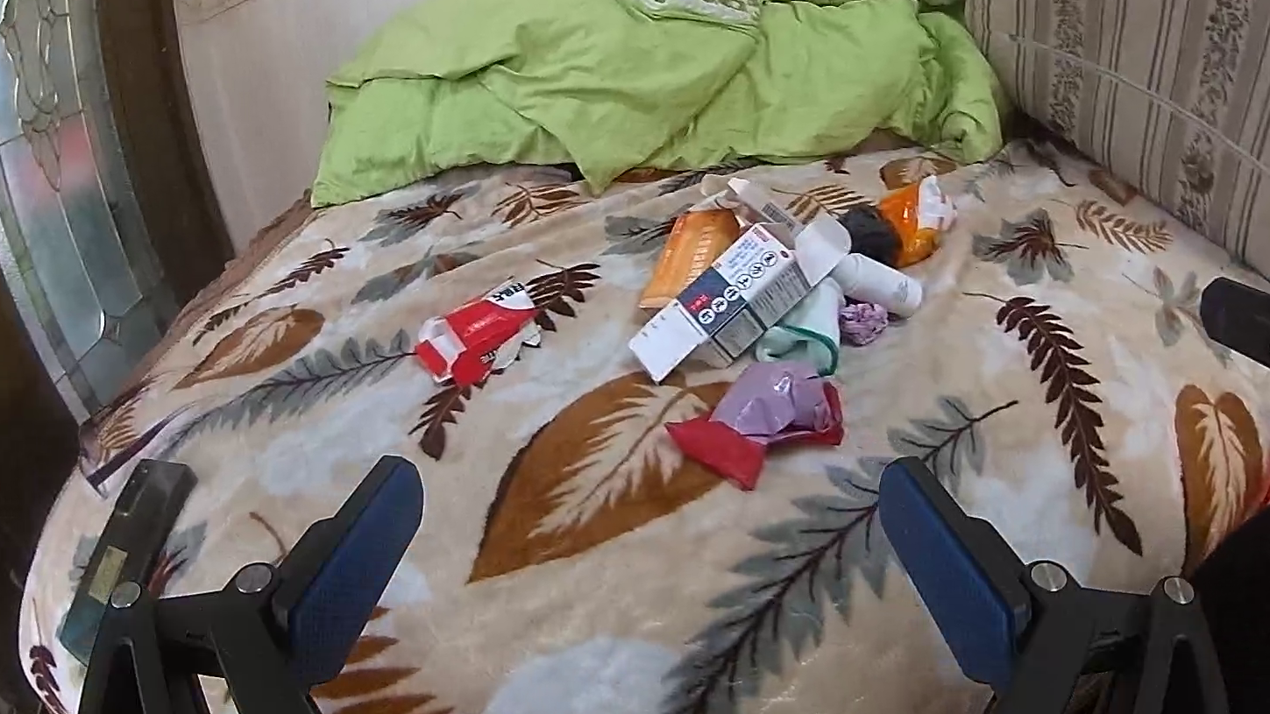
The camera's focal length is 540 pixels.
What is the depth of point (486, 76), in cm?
65.3
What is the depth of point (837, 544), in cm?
20.1
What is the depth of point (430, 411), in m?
0.306
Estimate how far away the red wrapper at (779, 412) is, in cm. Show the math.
Physical span ≈ 7.4 cm
Opposite edges: (694, 458), (831, 385)
Span in pixels = √((831 − 694)² + (458 − 385)²) = 155 px
Distance = focal length × physical span ÷ span in pixels = 540 × 7.4 ÷ 155 = 25.8 cm
